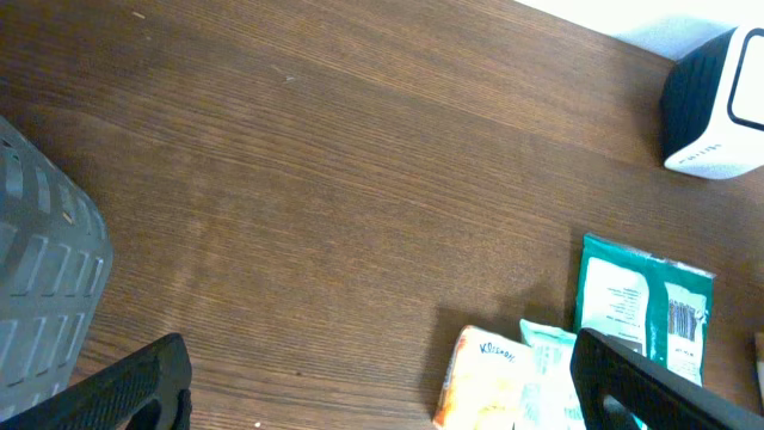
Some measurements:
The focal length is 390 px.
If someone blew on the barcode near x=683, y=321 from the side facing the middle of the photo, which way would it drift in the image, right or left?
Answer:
right
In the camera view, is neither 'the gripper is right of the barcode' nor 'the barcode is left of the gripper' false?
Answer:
no
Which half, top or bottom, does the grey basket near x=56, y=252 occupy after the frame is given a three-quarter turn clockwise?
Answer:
bottom
